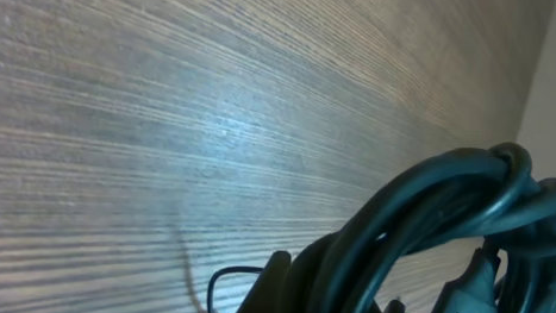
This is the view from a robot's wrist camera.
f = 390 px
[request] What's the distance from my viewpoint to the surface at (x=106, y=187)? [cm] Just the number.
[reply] 19.6
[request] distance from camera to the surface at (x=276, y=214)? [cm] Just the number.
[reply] 28.9
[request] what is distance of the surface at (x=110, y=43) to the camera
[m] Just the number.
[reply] 0.179
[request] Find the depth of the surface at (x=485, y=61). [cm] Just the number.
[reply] 52.0
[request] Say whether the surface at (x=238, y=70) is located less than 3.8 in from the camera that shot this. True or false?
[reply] false
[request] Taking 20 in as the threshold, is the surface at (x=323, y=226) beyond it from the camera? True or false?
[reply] false
